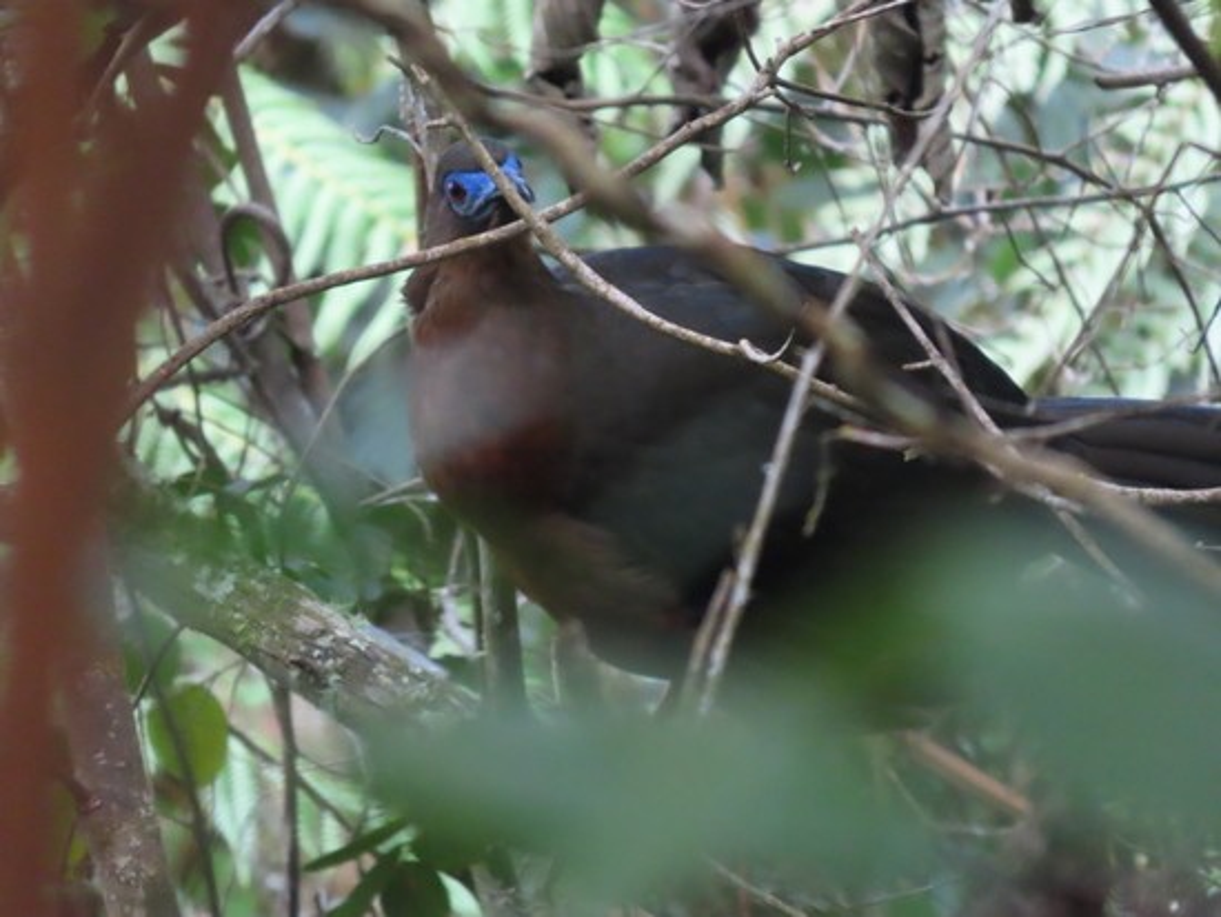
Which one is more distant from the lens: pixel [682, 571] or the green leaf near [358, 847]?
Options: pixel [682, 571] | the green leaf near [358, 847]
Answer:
pixel [682, 571]
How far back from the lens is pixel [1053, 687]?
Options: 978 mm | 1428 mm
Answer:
978 mm
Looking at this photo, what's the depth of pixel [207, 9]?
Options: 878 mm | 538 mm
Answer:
878 mm
